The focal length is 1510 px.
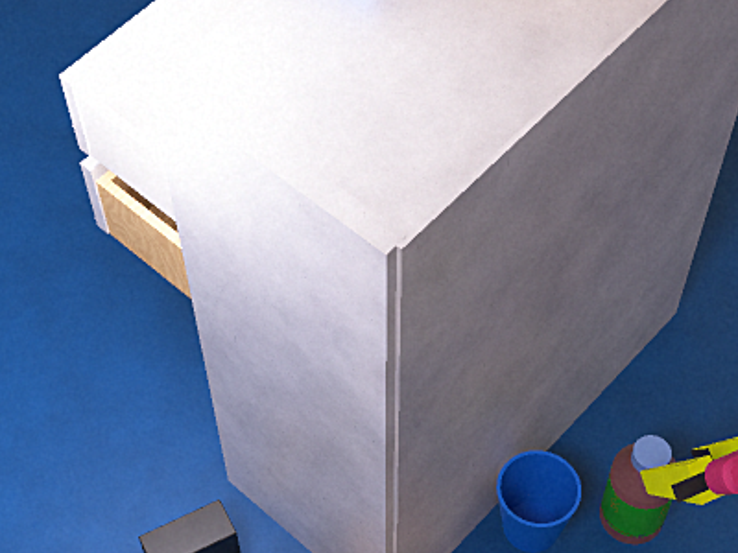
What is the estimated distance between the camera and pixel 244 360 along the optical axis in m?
1.087

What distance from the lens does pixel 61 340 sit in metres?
1.414

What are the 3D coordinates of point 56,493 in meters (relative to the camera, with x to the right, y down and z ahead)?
(-0.278, 0.193, 1.327)

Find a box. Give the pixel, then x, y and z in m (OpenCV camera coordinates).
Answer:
(190, 544), at (-0.149, 0.224, 1.251)

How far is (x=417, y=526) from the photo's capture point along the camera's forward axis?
1.162 metres

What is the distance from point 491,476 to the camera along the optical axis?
1.249 m

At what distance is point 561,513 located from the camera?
128.7cm

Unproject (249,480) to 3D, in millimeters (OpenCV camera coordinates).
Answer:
(-102, 174, 1283)

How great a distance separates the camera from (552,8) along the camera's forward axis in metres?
0.906

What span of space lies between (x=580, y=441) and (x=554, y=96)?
21.64 inches

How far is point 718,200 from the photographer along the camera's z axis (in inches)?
58.86

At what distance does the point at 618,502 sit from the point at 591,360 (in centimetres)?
12.0

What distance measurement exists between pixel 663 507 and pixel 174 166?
0.540 meters

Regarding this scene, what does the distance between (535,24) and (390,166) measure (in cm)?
13.6

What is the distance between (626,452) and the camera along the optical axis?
1.239 m
